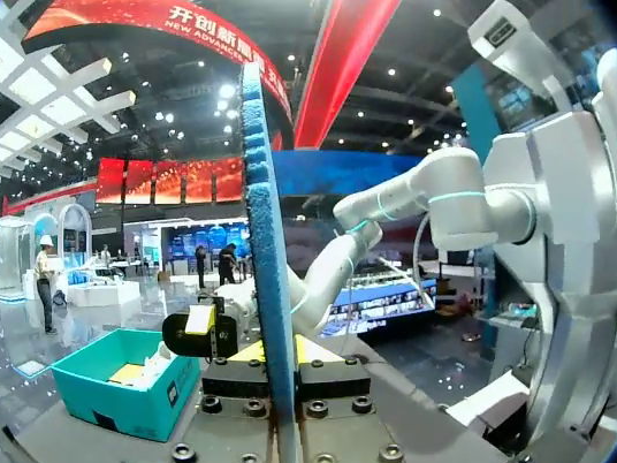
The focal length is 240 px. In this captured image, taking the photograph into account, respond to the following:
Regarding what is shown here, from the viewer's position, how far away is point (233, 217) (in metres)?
5.727

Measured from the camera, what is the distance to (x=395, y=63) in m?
3.367

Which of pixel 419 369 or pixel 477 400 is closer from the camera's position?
pixel 477 400

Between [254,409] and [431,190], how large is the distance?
0.448 metres

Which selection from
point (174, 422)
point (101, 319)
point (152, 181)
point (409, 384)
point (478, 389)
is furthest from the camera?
point (152, 181)

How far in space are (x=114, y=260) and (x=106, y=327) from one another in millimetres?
3023

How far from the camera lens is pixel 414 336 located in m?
2.514

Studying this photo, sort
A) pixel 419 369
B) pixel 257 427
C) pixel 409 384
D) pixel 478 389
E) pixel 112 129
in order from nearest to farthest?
pixel 257 427, pixel 409 384, pixel 478 389, pixel 419 369, pixel 112 129

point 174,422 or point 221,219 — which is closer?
point 174,422

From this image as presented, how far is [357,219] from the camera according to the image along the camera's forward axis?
0.713 m

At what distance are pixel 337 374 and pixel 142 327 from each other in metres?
3.910

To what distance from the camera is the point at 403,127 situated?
5257 millimetres

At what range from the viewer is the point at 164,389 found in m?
0.356

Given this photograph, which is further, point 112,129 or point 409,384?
point 112,129

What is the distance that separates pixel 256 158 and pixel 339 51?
9.769 ft

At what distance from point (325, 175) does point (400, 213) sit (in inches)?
83.08

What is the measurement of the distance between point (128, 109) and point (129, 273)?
4.016 m

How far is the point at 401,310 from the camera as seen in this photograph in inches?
103.36

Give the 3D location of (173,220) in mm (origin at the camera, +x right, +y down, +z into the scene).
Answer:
(-3354, -319, 5413)

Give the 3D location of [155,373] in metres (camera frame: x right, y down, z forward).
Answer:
(-0.366, 0.337, 0.427)

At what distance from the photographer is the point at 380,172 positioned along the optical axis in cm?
277.2

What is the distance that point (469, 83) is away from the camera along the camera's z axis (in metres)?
1.690

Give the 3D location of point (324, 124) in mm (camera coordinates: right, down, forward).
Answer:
(272, -1794, 3829)
